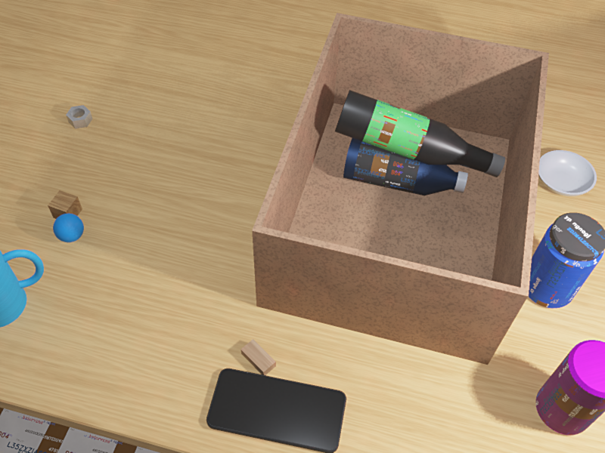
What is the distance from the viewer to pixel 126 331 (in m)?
0.85

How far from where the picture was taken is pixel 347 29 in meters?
0.98

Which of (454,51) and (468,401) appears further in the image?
(454,51)

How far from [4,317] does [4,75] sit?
1.566ft

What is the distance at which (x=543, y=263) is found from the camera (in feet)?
2.74

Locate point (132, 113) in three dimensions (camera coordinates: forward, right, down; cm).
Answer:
(108.0, -27.0, -18.0)

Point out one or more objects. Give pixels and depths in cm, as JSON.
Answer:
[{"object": "nut", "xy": [80, 120], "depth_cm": 104.6}, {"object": "can", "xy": [575, 390], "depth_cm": 71.3}, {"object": "bottle", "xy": [399, 171], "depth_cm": 95.2}, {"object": "cube", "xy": [64, 204], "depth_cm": 93.3}]

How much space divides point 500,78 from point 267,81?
1.241ft

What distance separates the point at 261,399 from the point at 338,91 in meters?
0.52

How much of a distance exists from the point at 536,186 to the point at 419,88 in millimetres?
305

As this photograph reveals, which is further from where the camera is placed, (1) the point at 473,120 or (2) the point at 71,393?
(1) the point at 473,120

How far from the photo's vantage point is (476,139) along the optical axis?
106.2cm

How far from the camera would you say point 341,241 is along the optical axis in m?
0.94

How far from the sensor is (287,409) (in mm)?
792

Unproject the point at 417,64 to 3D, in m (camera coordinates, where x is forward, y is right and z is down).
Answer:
(0.995, 0.169, -0.238)

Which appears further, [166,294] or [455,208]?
[455,208]

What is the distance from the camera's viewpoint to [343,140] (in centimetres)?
105.4

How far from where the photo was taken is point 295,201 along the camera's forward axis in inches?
37.13
